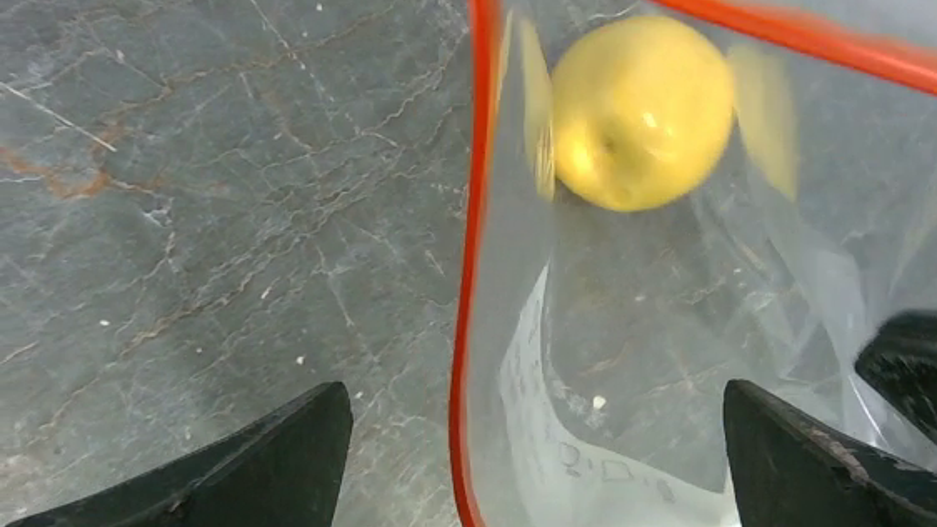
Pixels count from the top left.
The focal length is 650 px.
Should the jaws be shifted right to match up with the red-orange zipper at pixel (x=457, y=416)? no
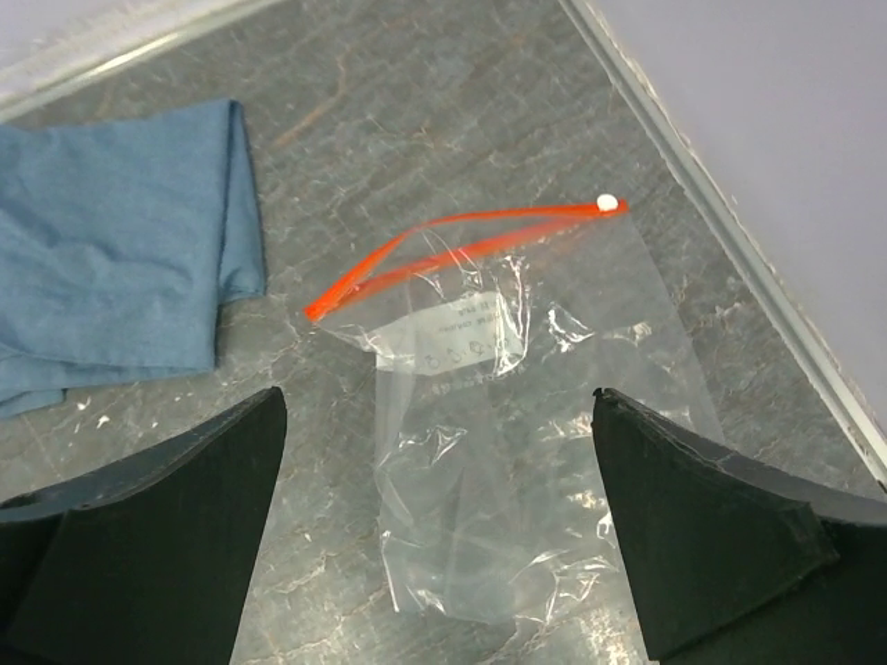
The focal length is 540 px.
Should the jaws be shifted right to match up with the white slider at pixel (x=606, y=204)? yes
